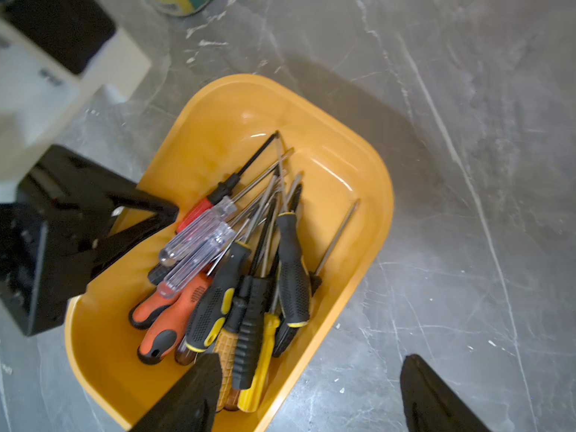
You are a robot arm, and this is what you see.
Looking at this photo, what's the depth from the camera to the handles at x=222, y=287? About 204 mm.
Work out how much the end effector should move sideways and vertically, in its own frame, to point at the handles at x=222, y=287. 65 mm left, 46 mm down.
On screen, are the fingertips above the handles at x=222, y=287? No.
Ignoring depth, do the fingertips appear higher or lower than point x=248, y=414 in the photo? Higher.
